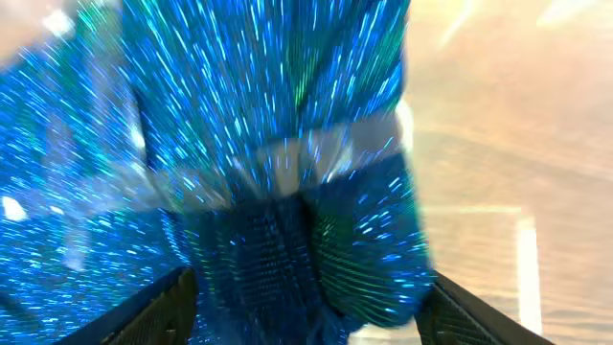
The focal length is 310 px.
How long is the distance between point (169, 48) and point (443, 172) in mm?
189

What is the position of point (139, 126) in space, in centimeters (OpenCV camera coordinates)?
(-9.2, -2.5, 17.3)

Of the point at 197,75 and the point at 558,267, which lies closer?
the point at 197,75

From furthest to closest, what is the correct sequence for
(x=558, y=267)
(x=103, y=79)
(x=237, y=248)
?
(x=558, y=267)
(x=103, y=79)
(x=237, y=248)

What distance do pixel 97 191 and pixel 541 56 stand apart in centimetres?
32.1

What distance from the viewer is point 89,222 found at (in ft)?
0.560

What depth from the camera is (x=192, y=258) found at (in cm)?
16.1

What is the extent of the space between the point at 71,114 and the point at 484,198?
0.860ft

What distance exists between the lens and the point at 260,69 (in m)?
0.168

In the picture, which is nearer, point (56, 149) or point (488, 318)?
point (488, 318)

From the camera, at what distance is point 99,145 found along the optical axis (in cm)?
17.3

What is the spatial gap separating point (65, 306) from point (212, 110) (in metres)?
0.131

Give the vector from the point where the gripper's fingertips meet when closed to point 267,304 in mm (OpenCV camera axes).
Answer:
(-17, 28, 52)

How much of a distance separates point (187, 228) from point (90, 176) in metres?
0.064

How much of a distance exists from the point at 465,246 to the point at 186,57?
207 millimetres

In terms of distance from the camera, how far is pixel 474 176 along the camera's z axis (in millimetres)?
212

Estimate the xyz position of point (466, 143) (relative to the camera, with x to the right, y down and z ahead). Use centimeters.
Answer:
(11.5, -2.0, 21.8)

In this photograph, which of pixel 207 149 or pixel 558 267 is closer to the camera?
pixel 207 149

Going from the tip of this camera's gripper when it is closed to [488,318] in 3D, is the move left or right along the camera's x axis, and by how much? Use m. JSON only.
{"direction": "right", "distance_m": 0.038}

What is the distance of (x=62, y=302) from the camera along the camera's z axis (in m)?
0.165

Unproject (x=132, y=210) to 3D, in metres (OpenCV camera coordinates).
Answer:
(-0.094, 0.022, 0.171)

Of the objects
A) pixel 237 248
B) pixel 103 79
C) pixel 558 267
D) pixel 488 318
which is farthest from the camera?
pixel 558 267

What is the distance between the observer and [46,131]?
174 millimetres

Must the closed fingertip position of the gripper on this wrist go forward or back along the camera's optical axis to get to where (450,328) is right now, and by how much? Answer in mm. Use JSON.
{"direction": "back", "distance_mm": 21}

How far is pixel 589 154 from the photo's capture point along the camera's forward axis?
0.221 metres

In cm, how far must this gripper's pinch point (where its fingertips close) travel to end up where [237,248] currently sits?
6.8

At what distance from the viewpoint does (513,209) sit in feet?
0.687
